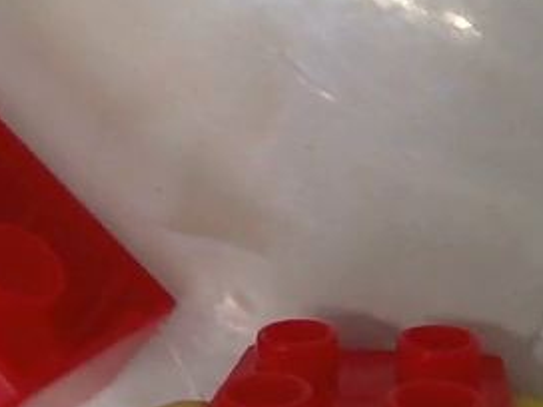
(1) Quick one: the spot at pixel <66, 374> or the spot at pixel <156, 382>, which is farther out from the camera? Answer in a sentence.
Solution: I think the spot at pixel <156, 382>.
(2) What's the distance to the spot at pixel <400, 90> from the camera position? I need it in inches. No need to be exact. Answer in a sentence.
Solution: It's about 4 inches away.
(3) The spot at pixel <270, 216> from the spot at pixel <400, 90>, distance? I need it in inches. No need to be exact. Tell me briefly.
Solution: About 1 inch apart.
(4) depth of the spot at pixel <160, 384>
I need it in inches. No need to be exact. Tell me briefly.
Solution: Depth: 4 inches.
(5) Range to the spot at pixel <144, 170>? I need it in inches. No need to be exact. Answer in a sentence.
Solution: I'd say 4 inches.
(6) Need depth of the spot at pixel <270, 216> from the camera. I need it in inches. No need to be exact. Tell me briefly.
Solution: Roughly 4 inches.
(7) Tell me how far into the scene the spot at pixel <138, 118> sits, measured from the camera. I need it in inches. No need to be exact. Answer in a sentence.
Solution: The depth is 4 inches.
